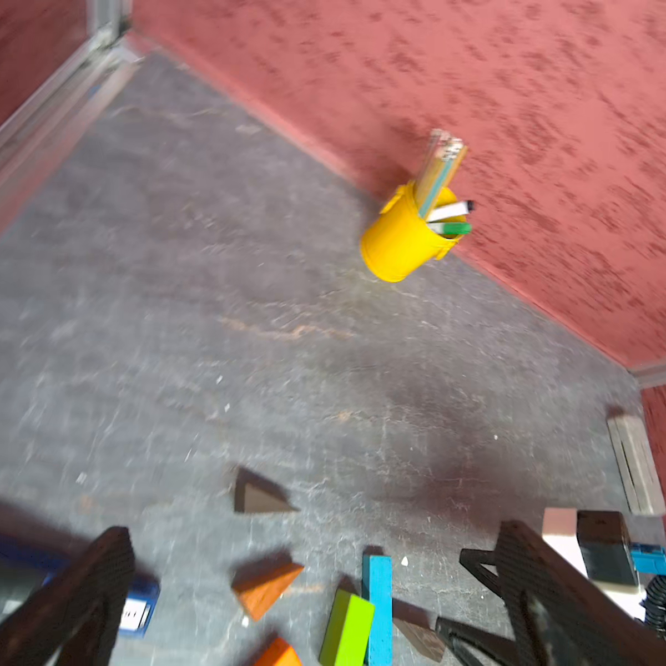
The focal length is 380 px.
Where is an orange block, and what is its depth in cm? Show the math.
Location: (258, 593)
Edge pixels: (242, 604), (294, 578)
Size in the image = √((294 - 242)² + (604 - 578)²) = 58 px
Real size ≈ 4.9 cm
Distance from the camera = focal length × real size / size in the image = 380 × 4.9 / 58 = 32.1 cm
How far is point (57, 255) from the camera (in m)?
0.365
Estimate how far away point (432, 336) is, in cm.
57.7
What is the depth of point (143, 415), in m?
0.355
